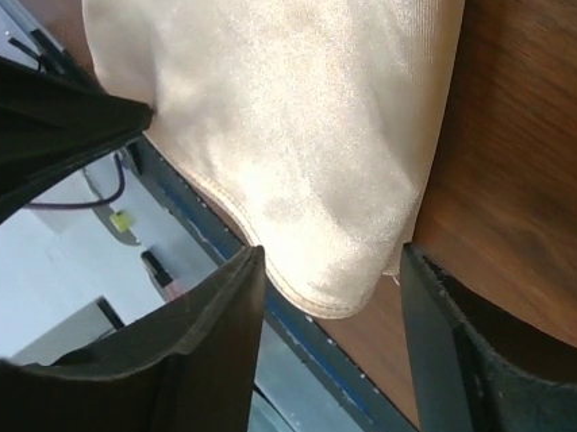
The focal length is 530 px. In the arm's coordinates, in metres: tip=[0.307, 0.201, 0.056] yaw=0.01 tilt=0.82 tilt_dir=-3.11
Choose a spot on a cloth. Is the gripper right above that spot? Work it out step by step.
Cloth: at (273, 0)
Where the gripper would land: (399, 200)
Gap right in the image: about -0.063 m
Gap up in the image: about 0.037 m
Image right, in the arm's axes = (cos(yaw), sin(yaw)) = (cos(0.01), sin(0.01)) = (1.000, 0.010)
Image up, in the arm's axes = (-sin(yaw), cos(yaw)) = (-0.010, 1.000)
Move = gap right * image right + gap up * image up = -0.063 * (1.000, 0.010) + 0.037 * (-0.010, 1.000) = (-0.063, 0.036) m
New position = tip + move = (0.307, 0.201) + (-0.063, 0.036) = (0.244, 0.237) m
Length of the move = sqrt((-0.063)^2 + 0.036^2) = 0.073 m
Lined up (within 0.02 m)? 0.073 >= 0.02, so no
